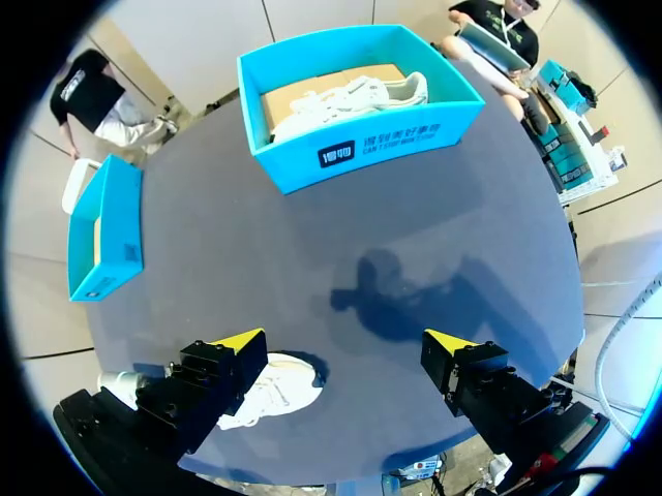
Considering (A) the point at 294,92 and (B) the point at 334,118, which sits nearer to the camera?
(B) the point at 334,118

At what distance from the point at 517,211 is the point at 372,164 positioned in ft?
1.097

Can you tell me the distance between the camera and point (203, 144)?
0.389m

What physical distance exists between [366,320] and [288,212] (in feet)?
0.745

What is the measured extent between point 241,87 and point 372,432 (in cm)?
66.0

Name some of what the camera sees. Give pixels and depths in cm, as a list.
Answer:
- shoe [264,398]: 25.5 cm

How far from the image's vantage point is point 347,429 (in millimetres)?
318

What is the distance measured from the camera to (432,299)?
344 mm

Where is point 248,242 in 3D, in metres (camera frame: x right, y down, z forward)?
(-0.171, -0.021, 0.360)

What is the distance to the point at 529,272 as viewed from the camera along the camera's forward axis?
34.4cm

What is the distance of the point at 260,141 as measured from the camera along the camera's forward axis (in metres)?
0.268

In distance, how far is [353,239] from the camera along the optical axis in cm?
35.8

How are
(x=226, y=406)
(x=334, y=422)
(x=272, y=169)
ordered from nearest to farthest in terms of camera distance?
(x=226, y=406) → (x=272, y=169) → (x=334, y=422)

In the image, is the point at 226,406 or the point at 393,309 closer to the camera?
the point at 226,406

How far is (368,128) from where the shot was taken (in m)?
0.258

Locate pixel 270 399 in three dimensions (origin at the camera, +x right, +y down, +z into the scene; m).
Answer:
(-0.111, 0.217, 0.259)

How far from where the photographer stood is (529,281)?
342mm

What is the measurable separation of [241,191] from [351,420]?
48.1 cm
